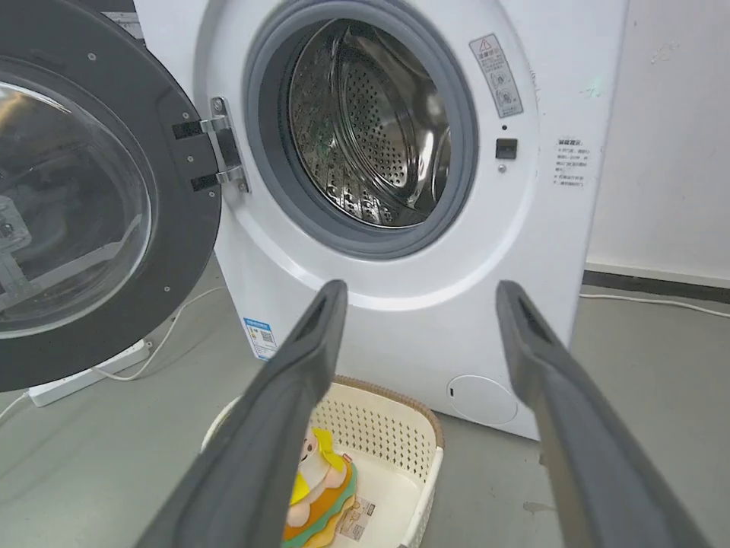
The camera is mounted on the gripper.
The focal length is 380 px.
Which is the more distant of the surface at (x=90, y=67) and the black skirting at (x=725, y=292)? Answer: black skirting at (x=725, y=292)
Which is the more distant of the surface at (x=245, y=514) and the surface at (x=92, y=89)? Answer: surface at (x=92, y=89)
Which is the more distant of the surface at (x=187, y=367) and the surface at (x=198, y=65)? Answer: surface at (x=187, y=367)
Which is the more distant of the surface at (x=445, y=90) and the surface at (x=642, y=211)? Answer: surface at (x=642, y=211)
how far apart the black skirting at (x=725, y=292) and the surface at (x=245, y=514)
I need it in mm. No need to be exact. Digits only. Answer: 1122
